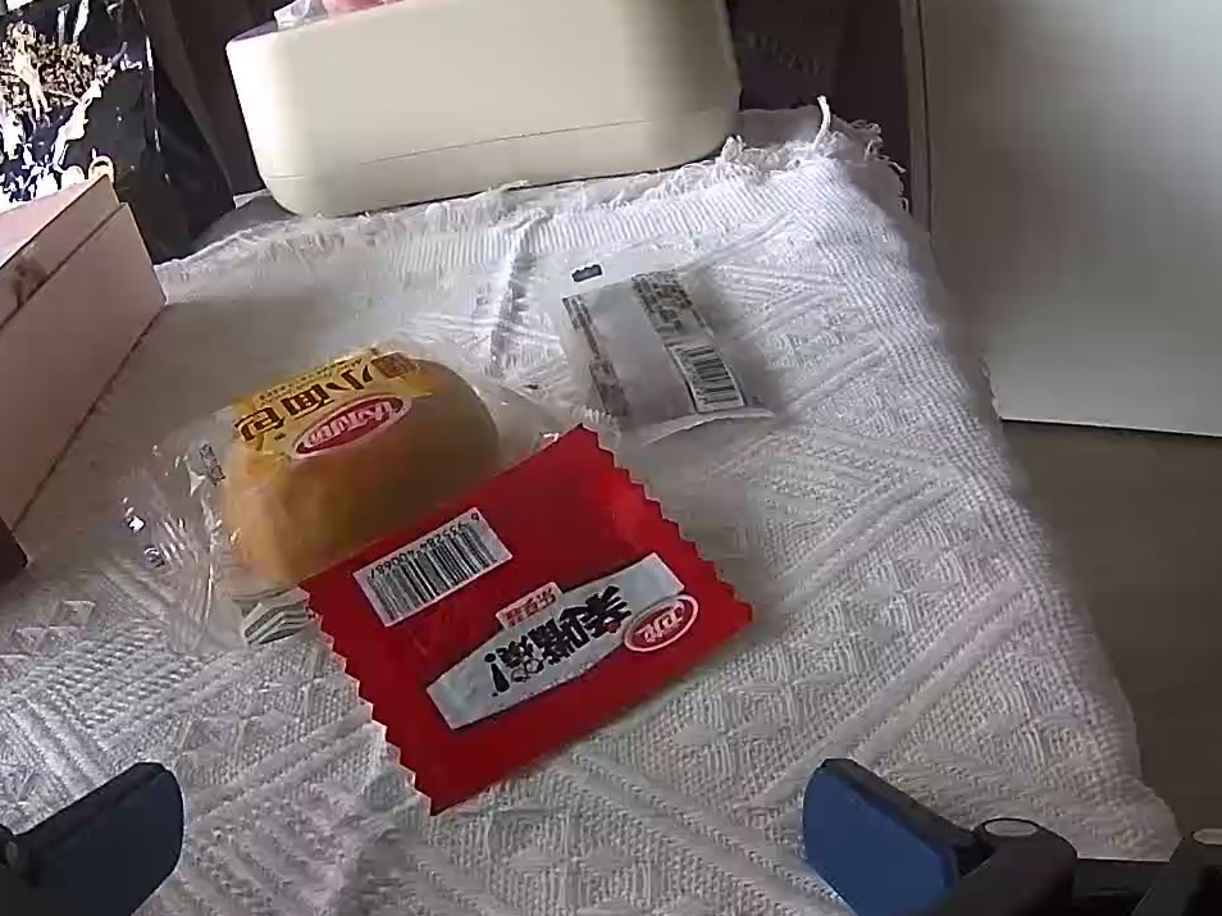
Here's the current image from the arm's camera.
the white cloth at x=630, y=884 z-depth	14.8 cm
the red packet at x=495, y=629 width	7.3 cm
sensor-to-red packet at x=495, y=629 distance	18.9 cm
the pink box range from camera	29.6 cm
